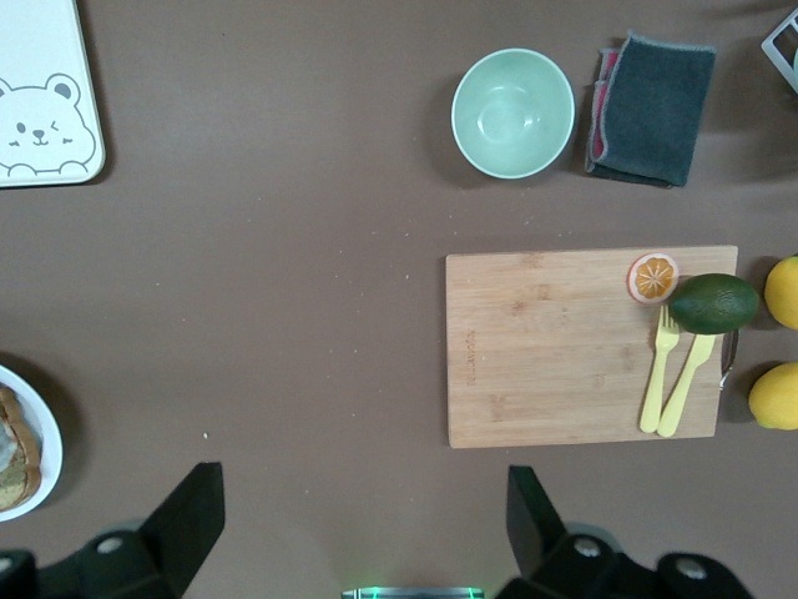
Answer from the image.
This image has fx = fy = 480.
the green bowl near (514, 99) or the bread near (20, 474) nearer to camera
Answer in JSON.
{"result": "green bowl"}
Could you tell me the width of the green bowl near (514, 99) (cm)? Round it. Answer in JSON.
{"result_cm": 12}
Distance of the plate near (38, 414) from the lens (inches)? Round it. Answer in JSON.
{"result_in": 22}
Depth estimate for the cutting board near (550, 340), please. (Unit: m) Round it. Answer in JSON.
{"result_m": 0.56}
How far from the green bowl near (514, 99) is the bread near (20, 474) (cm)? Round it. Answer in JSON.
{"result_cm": 72}
